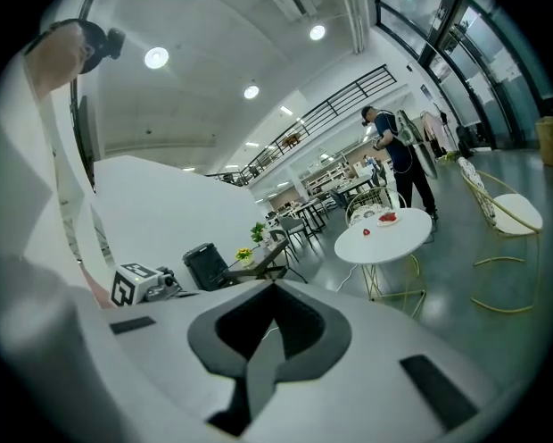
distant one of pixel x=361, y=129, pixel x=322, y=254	Pixel x=361, y=129.
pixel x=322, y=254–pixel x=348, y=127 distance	4.42 metres.
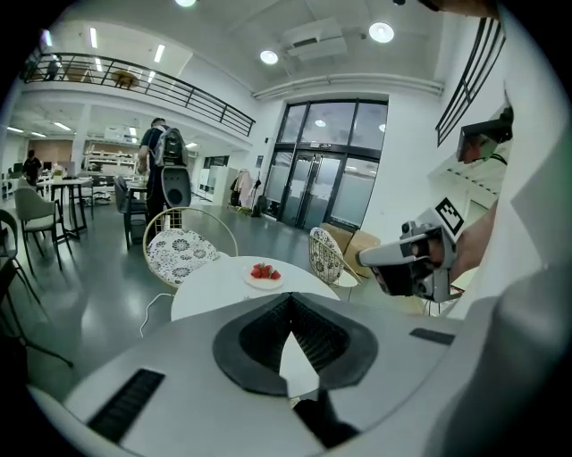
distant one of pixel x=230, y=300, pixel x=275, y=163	Pixel x=275, y=163.
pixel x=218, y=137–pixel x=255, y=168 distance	1.59 metres.
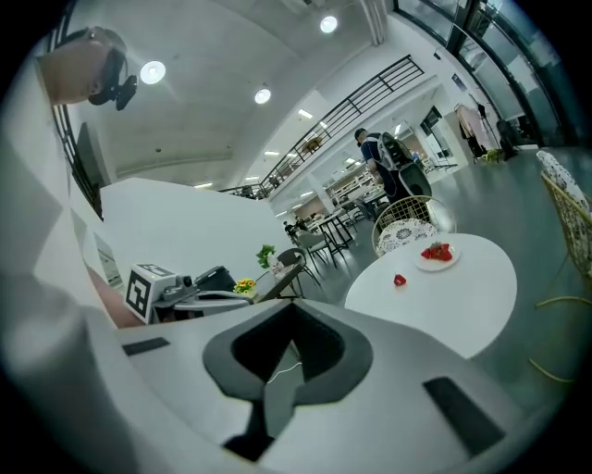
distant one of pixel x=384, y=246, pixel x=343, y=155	Pixel x=343, y=155.
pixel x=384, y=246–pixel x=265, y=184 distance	6.26 metres.
